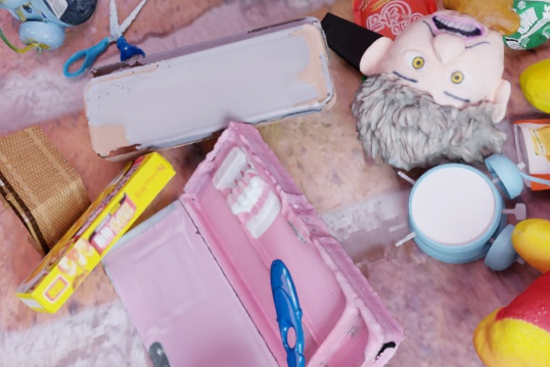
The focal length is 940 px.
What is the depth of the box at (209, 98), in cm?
82.1
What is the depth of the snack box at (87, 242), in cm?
77.2
